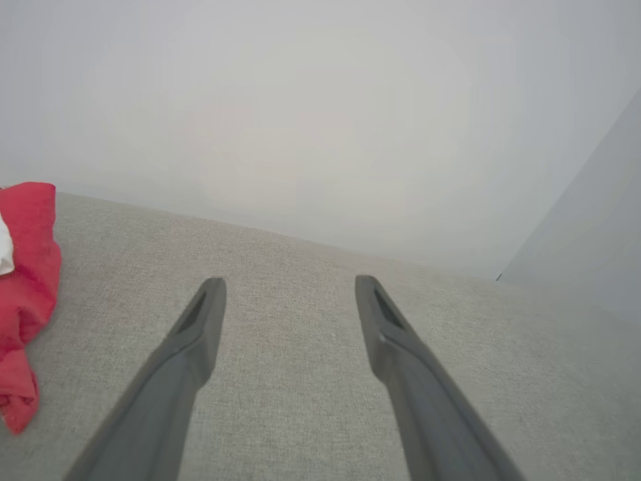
The point at (31, 164) is at a depth of 51.2 centimetres.
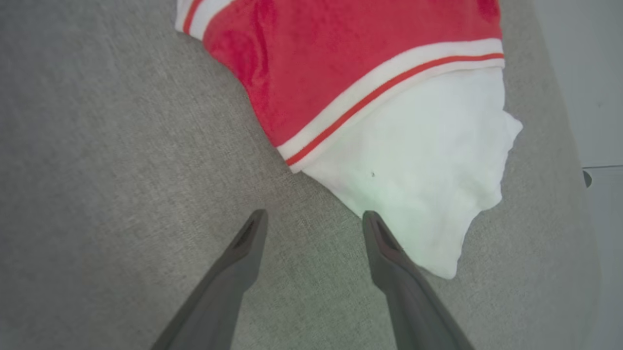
The point at (352, 180) is at a depth of 12.5 centimetres.
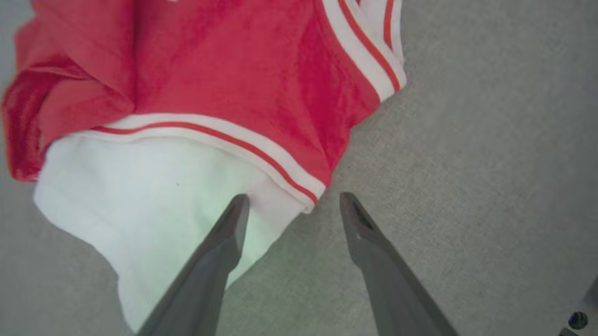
The point at (233, 43) is at a depth of 12.8 centimetres.
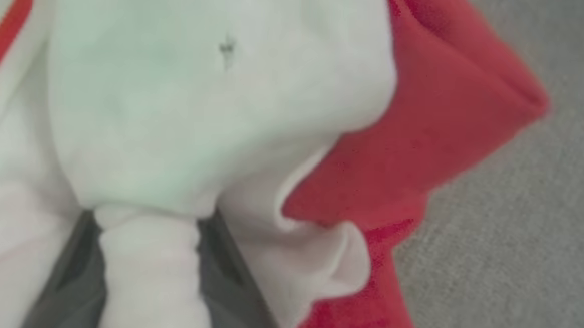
The point at (493, 187) is at a depth of 16.8 centimetres.
